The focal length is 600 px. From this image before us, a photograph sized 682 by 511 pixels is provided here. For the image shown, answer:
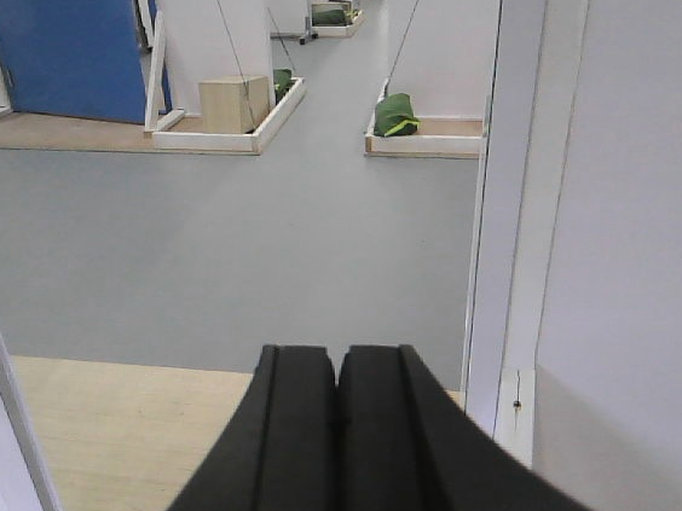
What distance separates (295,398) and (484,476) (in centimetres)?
3.1

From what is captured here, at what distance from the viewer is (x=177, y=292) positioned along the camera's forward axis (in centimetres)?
183.5

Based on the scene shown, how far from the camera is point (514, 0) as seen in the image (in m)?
0.485

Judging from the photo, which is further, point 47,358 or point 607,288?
point 47,358

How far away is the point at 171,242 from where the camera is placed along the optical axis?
2.123 metres

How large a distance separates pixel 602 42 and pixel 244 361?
123.8 centimetres

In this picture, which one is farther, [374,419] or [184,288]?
[184,288]

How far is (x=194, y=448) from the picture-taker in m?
1.297

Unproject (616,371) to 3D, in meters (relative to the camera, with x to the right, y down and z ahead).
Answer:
(0.274, 0.115, 0.611)

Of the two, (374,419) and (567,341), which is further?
(567,341)

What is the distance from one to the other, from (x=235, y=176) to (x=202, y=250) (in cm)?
65.5

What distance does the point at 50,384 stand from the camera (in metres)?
1.484

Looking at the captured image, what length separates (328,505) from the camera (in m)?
0.073

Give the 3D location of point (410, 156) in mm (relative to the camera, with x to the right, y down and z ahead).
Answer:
(323, -460, 2773)

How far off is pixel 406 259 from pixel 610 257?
140.8 centimetres

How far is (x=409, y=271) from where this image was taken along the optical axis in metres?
1.913

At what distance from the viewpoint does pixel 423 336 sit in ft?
5.325

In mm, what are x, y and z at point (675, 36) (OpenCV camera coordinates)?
(258, -170, 463)

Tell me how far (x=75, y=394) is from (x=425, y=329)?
893mm

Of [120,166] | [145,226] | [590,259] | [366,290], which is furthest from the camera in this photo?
[120,166]

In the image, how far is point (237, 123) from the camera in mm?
2902

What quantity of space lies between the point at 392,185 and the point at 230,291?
94.8 cm

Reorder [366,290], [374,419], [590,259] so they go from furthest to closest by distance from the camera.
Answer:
[366,290], [590,259], [374,419]
